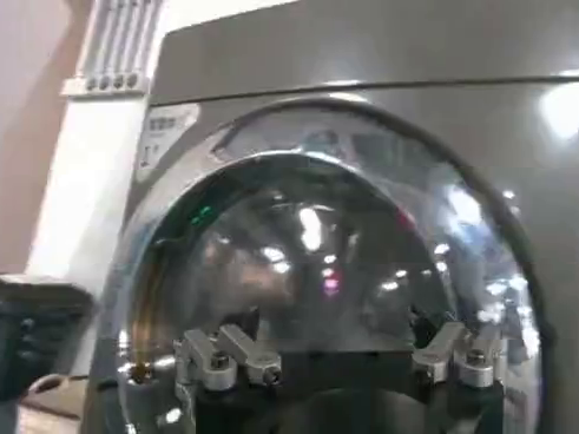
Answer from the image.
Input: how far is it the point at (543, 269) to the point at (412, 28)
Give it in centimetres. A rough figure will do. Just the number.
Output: 30
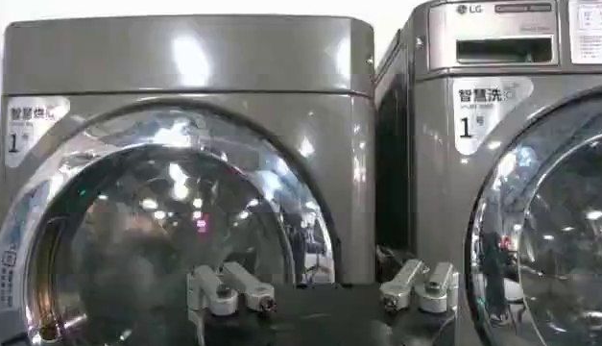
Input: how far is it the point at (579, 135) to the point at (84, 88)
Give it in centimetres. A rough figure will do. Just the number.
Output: 87
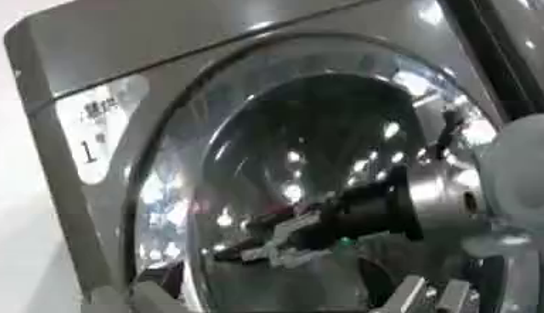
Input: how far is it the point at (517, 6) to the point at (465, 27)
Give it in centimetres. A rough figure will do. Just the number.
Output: 8
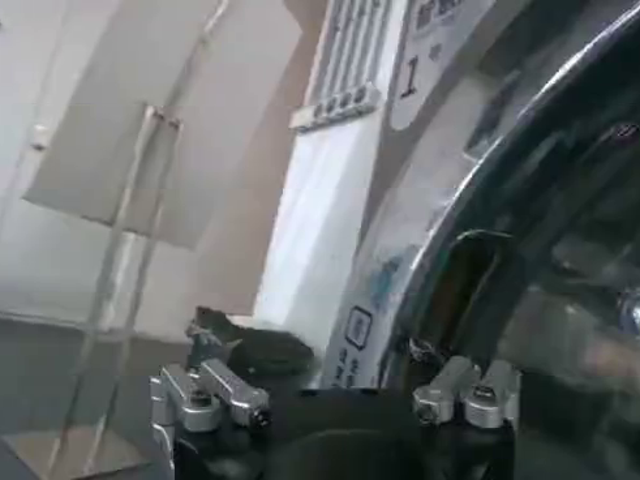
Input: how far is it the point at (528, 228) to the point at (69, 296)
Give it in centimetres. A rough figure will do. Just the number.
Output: 318
